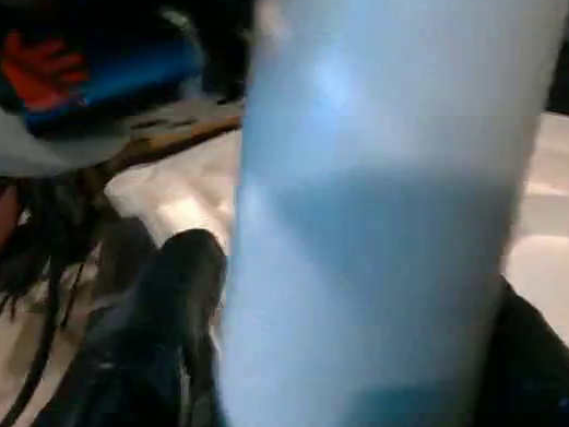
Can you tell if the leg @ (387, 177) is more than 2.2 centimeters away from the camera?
yes
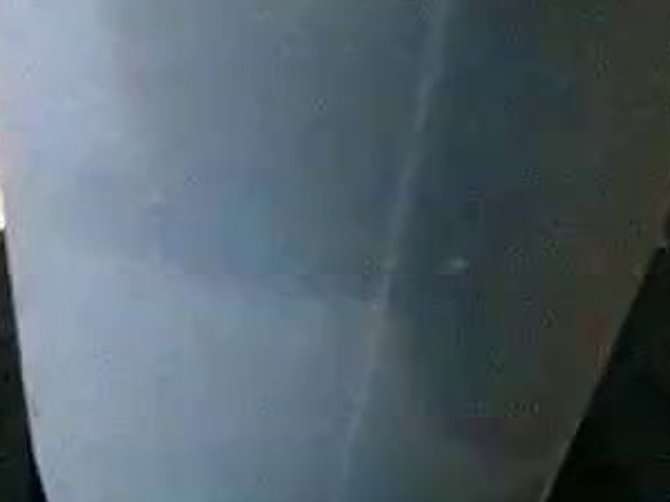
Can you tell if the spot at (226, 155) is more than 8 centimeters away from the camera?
no
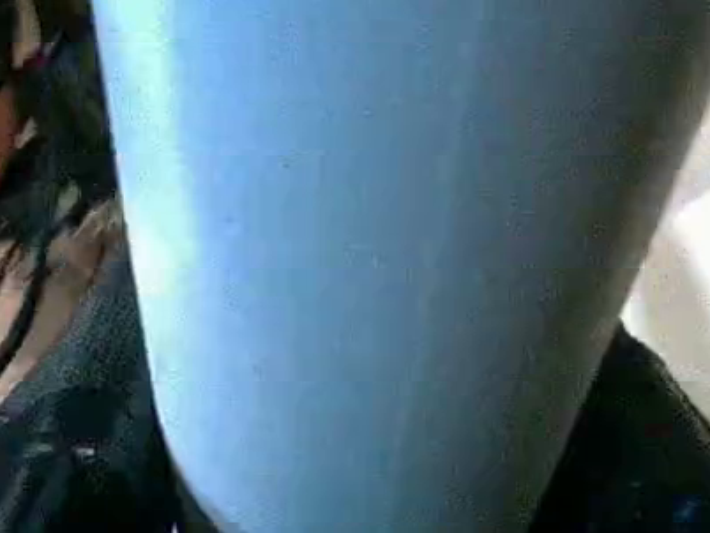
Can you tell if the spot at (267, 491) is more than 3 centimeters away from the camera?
yes
